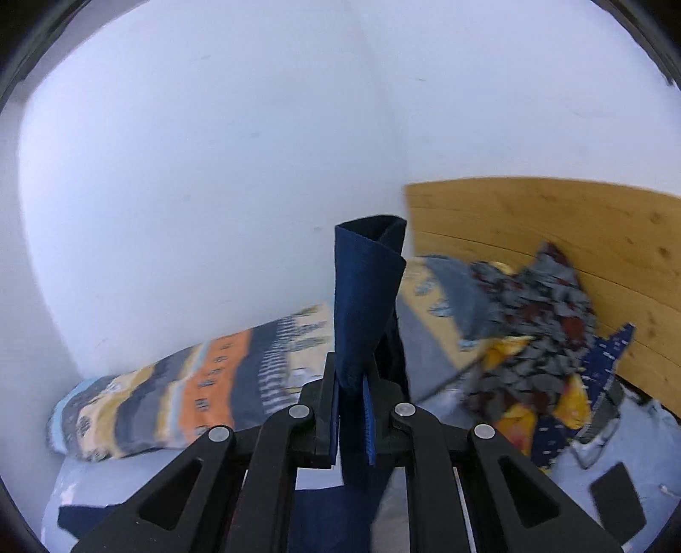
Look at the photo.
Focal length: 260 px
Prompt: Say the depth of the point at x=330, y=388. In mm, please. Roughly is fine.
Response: 95 mm

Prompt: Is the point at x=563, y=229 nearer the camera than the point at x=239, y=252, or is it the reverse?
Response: The point at x=563, y=229

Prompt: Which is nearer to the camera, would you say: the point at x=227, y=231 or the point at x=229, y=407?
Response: The point at x=229, y=407

